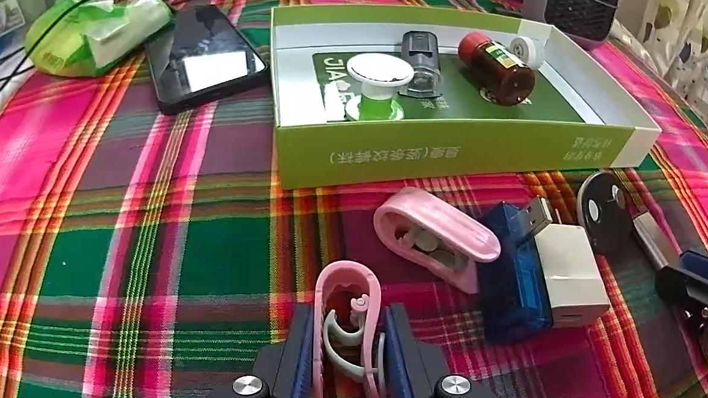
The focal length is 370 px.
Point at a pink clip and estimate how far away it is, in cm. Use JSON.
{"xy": [415, 224], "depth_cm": 14.2}
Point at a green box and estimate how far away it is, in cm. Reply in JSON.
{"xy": [592, 102], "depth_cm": 23.5}
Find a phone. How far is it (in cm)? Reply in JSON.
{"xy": [198, 61], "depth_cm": 22.5}
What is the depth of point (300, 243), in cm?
14.9
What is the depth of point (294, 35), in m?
0.242
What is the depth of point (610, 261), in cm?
15.1
